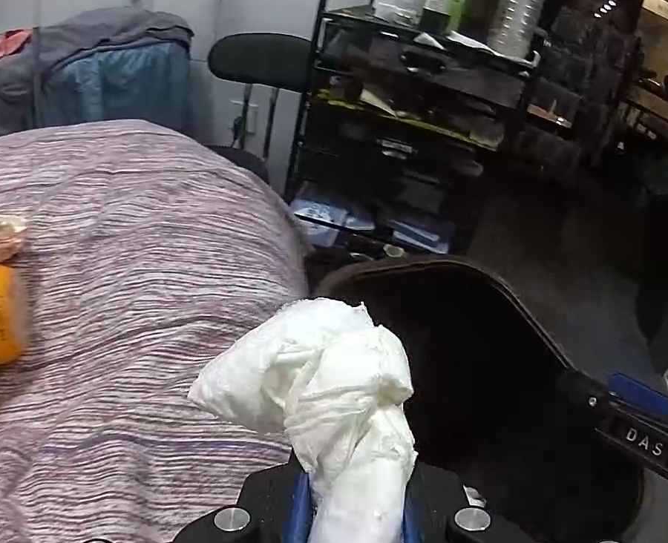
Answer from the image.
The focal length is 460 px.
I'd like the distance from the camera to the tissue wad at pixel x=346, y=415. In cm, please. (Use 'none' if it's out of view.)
9.2 cm
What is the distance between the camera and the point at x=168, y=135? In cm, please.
41.4 cm
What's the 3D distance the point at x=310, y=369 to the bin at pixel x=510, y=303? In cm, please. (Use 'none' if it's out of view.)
35.0 cm
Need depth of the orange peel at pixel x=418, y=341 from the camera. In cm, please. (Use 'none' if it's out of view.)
none
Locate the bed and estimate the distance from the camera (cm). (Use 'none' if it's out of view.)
x=131, y=265, 26.5 cm
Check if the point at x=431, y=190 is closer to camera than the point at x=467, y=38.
No
